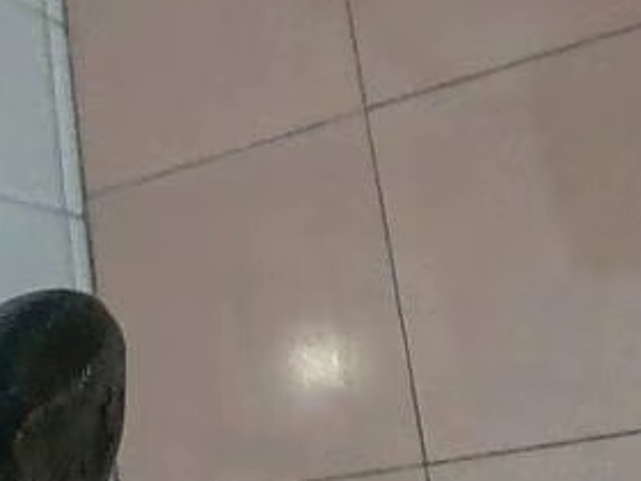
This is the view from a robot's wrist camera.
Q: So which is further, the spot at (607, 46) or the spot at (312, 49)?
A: spot at (312, 49)
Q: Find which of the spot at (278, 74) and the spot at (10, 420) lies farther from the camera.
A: spot at (278, 74)
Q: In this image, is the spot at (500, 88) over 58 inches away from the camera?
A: Nope
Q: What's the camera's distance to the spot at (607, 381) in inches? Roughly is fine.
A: 26
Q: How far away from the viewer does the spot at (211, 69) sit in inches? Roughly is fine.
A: 33
